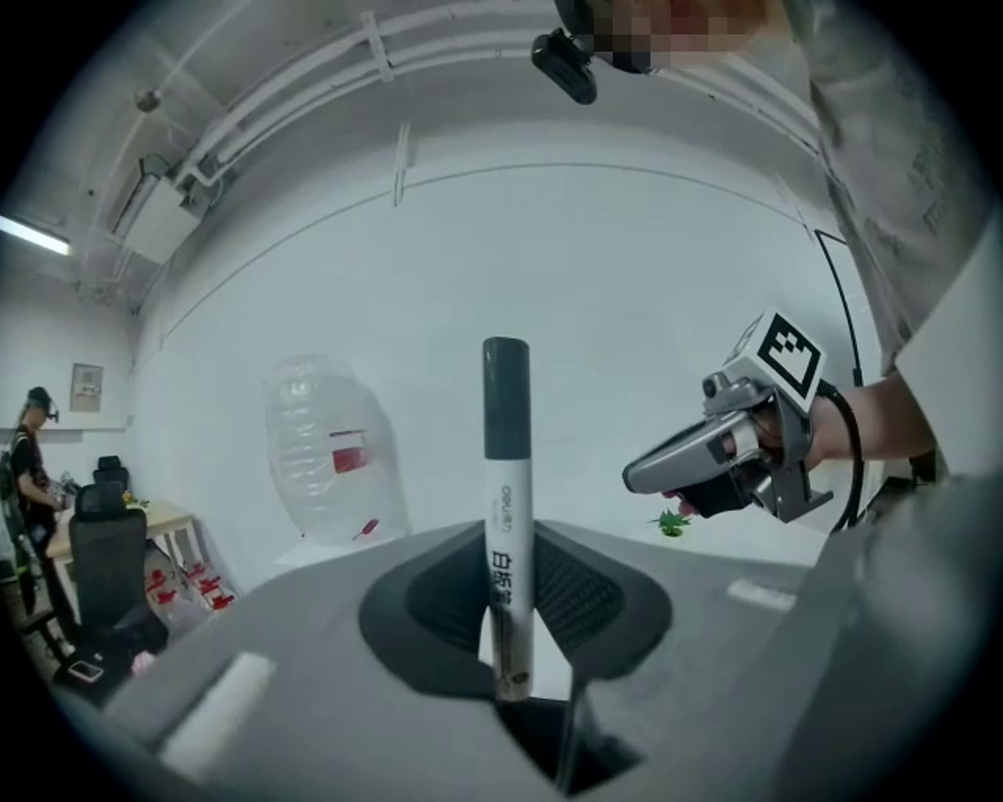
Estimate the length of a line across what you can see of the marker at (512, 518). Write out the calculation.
Real span ≈ 1.7 cm
Edges: (485, 519), (531, 518)
Span in pixels = √((531 - 485)² + (519 - 518)²) = 46 px
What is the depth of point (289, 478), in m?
0.431
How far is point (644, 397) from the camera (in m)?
0.665
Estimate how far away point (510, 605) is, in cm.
7.8
